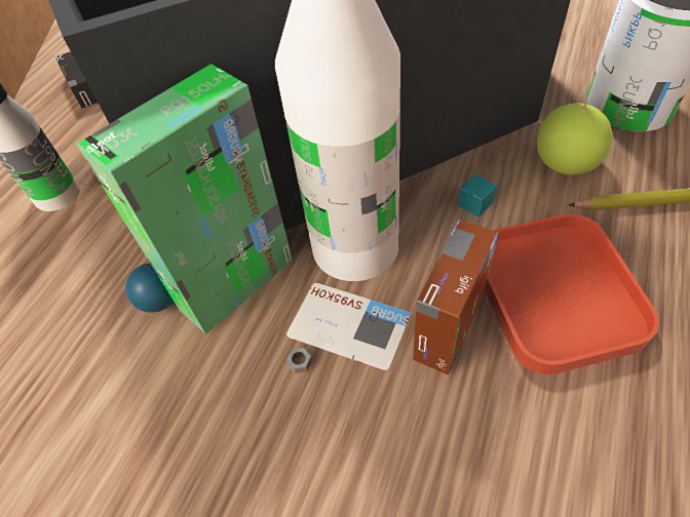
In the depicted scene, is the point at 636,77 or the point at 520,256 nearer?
the point at 520,256

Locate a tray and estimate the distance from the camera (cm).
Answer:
(566, 295), 42.9 cm

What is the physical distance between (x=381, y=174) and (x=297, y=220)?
0.471 feet

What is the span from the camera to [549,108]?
56.9 centimetres

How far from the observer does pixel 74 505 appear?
36.9cm

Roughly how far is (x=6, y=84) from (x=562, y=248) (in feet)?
2.019

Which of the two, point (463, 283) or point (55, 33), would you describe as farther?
point (55, 33)

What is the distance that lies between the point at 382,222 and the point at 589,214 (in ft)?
0.680

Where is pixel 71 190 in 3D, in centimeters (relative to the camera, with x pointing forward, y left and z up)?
(52.9, 25.7, 6.5)

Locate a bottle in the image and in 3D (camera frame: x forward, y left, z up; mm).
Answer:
(18,143), at (468, 270, 96)

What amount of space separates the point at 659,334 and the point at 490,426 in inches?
6.12

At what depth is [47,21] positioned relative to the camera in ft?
2.359

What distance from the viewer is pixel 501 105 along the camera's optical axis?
0.512 metres

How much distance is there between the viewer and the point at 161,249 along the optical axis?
351mm

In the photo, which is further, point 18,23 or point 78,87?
point 18,23

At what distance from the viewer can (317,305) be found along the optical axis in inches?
17.51

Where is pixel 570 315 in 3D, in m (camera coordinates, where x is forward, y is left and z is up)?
(0.419, -0.178, -0.045)

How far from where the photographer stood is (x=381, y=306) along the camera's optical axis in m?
0.439

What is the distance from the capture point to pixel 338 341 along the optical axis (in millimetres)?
424

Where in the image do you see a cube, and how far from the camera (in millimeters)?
[476, 195], 472 millimeters

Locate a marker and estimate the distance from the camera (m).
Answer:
[641, 199], 0.472 m
